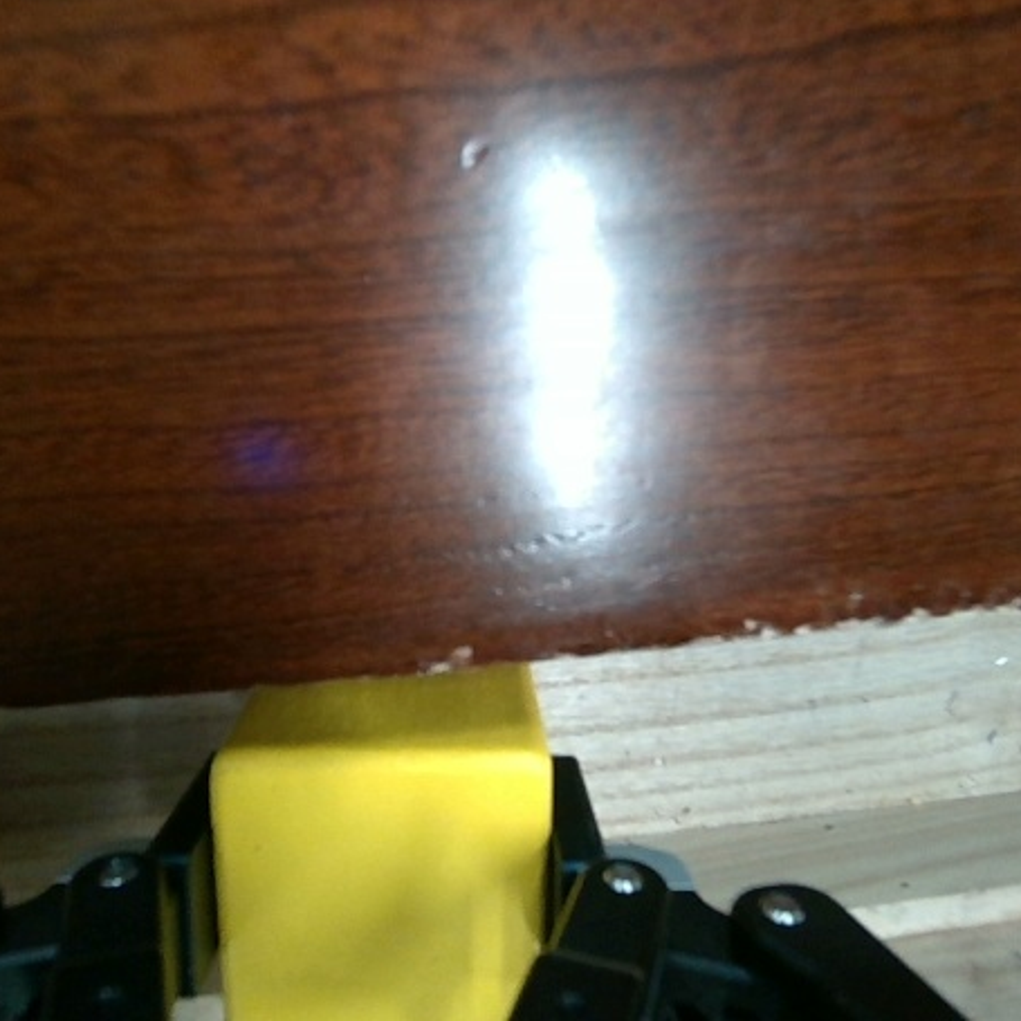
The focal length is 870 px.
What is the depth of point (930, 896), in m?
0.19
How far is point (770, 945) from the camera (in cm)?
10.1
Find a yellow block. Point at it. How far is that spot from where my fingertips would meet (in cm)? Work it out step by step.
Where the fingertips would meet: pixel (399, 802), depth ≈ 16.4 cm
Yellow block: pixel (382, 842), depth ≈ 13.0 cm
Forward = object depth − fingertip depth = 13.0 − 16.4 = -3.4 cm
Right of the fingertips ≈ 0.0 cm
Down from the fingertips ≈ -0.6 cm
Straight-line distance = √(forward² + right² + down²) = √((-3.4)² + 0.0² + (-0.6)²) = 3.5 cm
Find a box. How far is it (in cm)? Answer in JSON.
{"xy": [405, 279], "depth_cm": 11.1}
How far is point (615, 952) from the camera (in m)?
0.10
